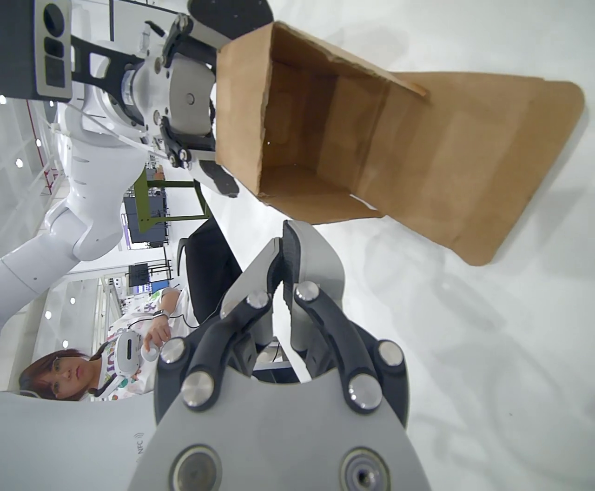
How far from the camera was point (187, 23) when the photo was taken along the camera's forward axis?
13.1 cm

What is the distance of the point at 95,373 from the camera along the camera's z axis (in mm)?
739

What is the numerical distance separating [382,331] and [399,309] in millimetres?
28

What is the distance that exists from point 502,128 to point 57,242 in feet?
1.869

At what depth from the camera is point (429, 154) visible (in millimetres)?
119

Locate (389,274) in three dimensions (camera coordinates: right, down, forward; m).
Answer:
(0.070, 0.028, 0.153)

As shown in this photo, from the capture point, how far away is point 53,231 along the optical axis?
0.354m

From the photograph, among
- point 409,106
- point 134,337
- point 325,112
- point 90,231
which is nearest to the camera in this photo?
point 409,106

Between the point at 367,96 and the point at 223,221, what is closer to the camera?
the point at 367,96

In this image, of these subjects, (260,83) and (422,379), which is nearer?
(260,83)

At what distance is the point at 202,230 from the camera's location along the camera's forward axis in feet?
2.268

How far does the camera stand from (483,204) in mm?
101

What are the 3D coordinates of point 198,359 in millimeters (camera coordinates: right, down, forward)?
(-26, 36, 62)

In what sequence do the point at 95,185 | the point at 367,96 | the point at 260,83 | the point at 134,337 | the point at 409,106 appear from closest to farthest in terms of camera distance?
the point at 260,83 → the point at 409,106 → the point at 367,96 → the point at 95,185 → the point at 134,337

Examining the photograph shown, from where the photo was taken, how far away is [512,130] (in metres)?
0.087

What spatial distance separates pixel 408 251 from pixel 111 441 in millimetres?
446

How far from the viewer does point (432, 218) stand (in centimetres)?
12.3

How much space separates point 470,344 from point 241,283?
12.8 cm

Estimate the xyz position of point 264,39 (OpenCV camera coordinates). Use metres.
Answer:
(-0.011, -0.085, 0.093)

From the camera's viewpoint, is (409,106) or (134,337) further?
(134,337)

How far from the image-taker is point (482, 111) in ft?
0.312

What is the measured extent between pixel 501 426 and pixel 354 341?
121 millimetres

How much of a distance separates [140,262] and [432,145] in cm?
663.4
